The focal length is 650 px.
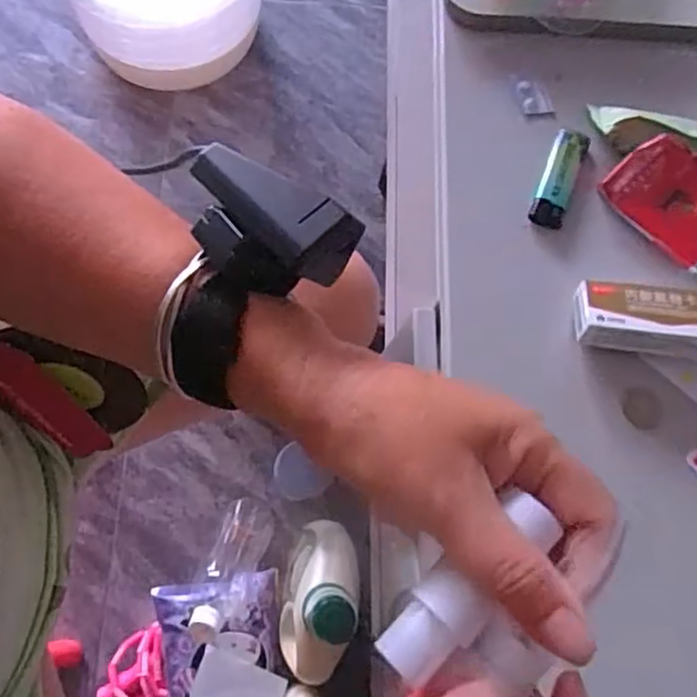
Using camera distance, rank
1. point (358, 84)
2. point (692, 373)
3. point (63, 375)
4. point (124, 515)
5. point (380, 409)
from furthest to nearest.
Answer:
point (358, 84), point (124, 515), point (692, 373), point (63, 375), point (380, 409)

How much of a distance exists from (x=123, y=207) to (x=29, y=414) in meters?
0.162

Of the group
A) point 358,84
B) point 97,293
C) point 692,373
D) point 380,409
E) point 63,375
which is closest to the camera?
point 380,409

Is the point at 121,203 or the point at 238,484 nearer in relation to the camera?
the point at 121,203

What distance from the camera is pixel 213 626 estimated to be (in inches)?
23.94

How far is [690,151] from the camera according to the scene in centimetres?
44.6

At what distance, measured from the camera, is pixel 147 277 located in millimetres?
241

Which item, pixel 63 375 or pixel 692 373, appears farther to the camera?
pixel 692 373

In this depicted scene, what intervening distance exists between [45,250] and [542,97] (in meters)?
0.370

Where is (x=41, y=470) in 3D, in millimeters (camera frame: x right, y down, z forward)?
(-180, 71, 367)

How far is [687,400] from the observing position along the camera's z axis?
17.12 inches

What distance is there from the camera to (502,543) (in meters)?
0.210

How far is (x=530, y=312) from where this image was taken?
1.490 feet

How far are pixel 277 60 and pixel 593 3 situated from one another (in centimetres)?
53.9

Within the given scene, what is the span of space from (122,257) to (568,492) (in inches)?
7.06

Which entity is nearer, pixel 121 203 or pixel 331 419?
pixel 331 419

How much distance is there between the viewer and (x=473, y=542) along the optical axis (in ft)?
0.695

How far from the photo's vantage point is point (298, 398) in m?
0.232

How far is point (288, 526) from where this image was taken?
0.762 m

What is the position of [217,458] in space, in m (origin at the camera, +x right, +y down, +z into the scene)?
(-0.158, 0.127, 0.767)

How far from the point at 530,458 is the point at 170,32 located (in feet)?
2.296

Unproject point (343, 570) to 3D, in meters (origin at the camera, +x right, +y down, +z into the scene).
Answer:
(-0.009, 0.197, 0.610)
